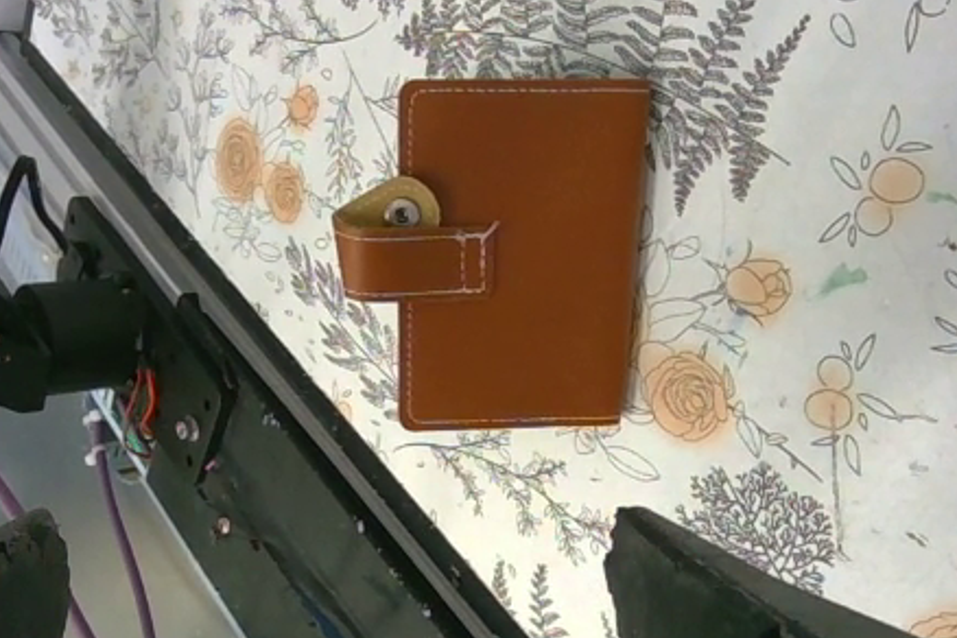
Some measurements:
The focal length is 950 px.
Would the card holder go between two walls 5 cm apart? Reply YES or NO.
NO
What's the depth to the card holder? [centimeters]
28.0 cm
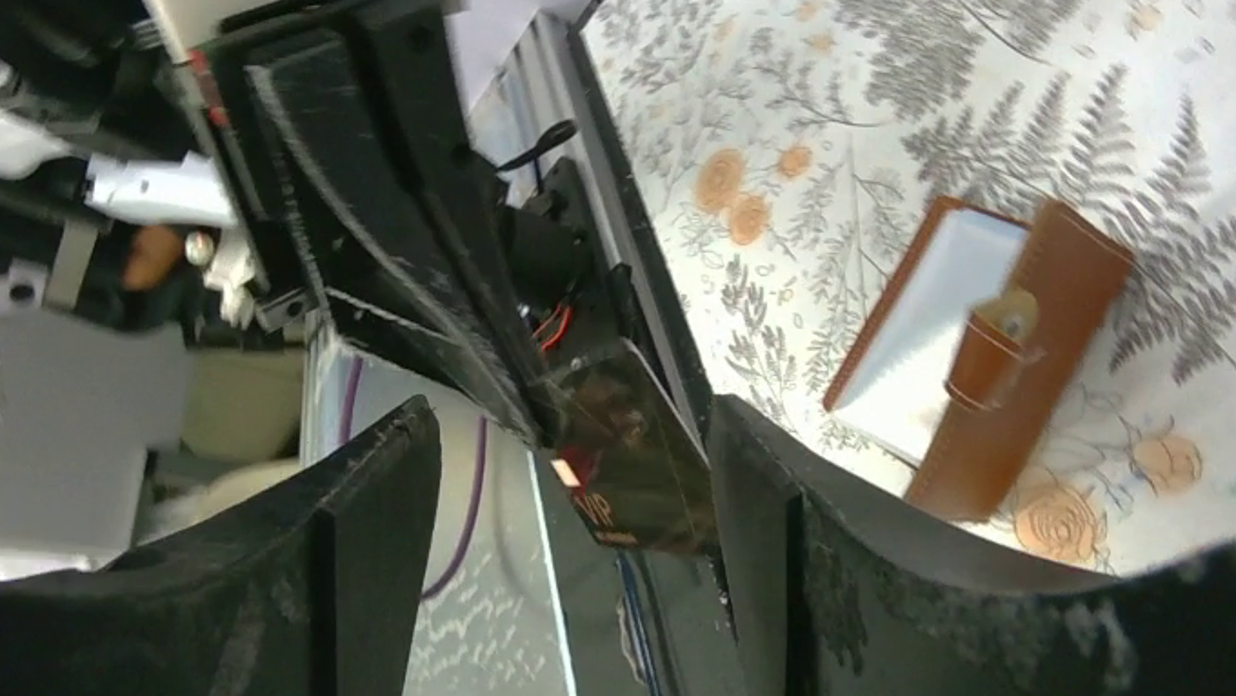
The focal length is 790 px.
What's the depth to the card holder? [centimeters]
24.7 cm
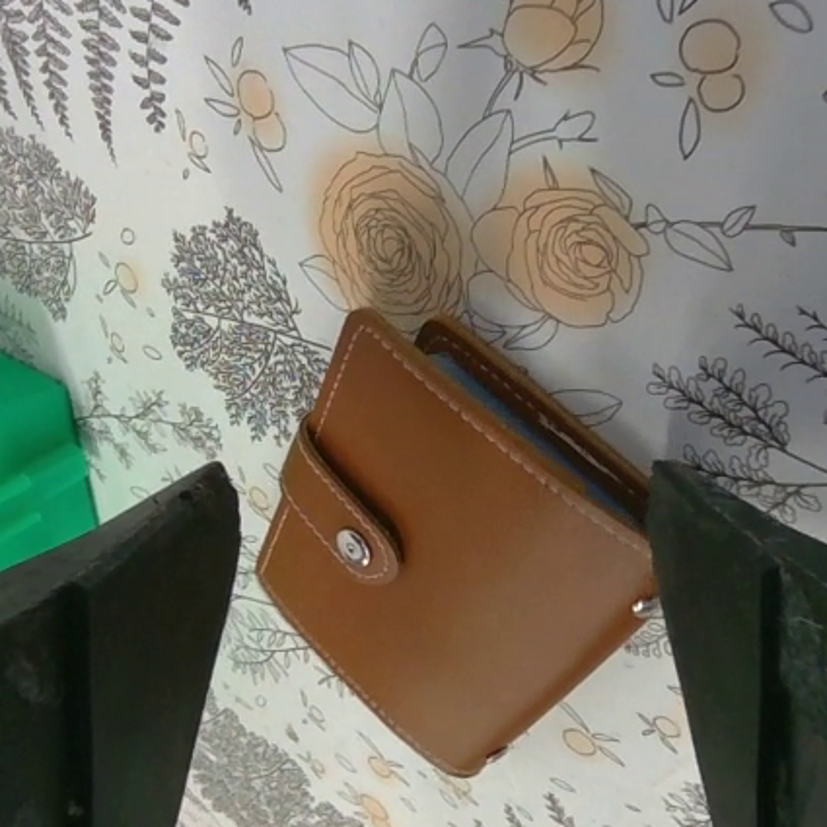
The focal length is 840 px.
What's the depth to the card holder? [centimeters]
17.0 cm
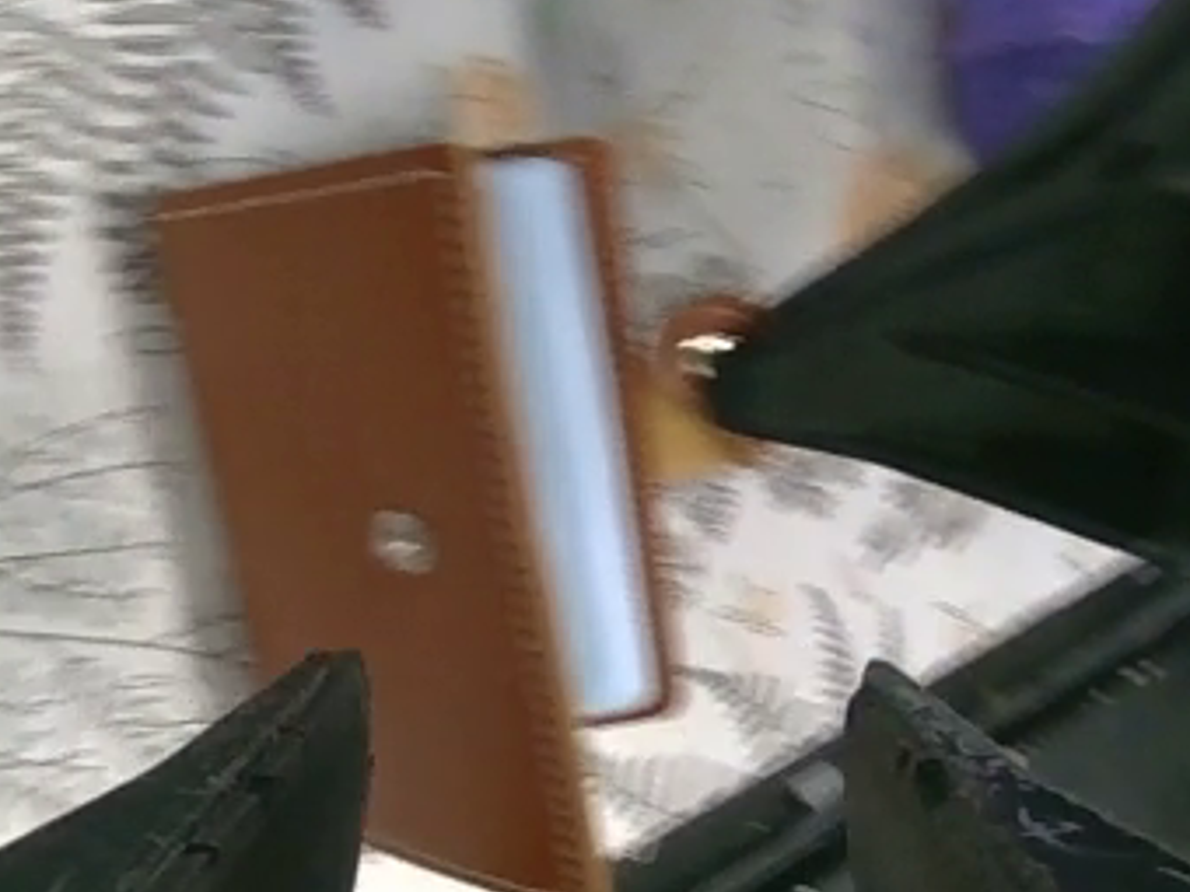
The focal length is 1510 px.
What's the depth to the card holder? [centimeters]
20.4 cm
